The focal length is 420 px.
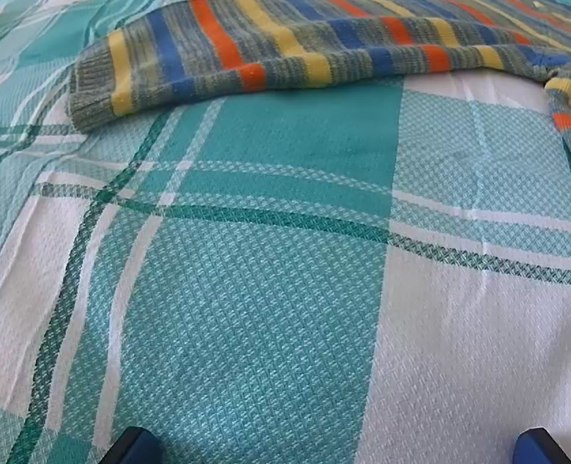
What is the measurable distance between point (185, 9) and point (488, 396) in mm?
248

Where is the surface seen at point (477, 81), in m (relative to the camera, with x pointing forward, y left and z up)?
(0.182, -0.090, 0.078)

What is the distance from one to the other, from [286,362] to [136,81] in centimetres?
15.1

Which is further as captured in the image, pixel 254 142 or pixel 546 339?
pixel 254 142

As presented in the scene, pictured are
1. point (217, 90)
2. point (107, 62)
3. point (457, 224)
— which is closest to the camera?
point (457, 224)

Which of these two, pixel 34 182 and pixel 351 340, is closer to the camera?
pixel 351 340

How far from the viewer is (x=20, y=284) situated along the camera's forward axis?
0.391ft

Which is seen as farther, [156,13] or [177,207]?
[156,13]

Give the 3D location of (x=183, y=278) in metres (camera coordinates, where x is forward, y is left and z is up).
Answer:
(0.115, 0.029, -0.012)

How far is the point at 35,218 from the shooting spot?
136 mm

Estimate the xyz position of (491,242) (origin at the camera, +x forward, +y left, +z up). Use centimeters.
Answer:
(11.9, -6.3, -0.1)

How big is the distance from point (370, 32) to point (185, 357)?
176mm

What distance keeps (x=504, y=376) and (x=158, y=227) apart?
109mm

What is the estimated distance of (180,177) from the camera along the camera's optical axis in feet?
0.471

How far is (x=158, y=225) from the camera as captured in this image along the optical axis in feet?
0.424

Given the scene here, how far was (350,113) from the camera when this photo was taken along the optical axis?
0.165 metres

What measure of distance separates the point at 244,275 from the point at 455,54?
15.4cm

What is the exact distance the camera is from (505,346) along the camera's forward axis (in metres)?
0.096

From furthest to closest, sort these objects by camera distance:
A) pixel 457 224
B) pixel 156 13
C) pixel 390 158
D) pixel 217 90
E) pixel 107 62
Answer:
pixel 156 13 > pixel 107 62 > pixel 217 90 > pixel 390 158 > pixel 457 224

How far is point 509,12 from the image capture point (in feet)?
0.797

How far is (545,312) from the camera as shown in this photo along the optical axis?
10.1cm

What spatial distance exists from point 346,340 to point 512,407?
4.6 centimetres

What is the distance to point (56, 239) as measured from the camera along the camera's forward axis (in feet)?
0.422
